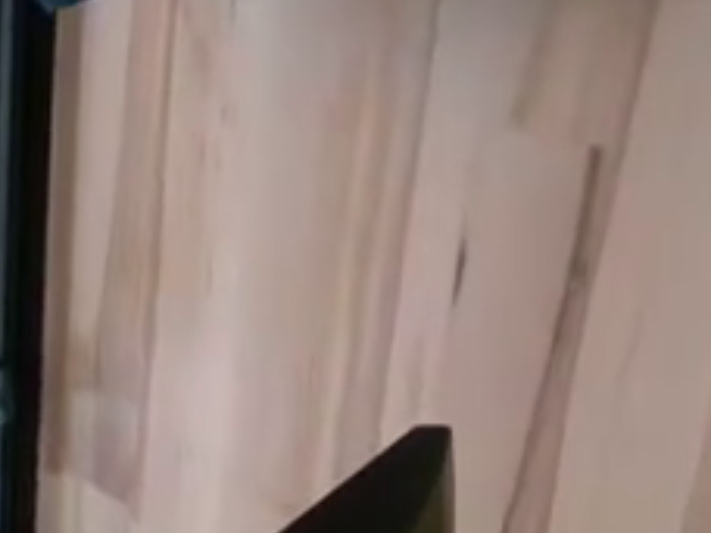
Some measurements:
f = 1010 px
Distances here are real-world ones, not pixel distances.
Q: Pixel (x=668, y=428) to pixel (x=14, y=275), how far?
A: Approximately 28.5 cm
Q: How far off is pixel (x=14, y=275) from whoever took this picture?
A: Approximately 44.6 cm
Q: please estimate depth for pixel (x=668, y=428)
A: Approximately 28.7 cm
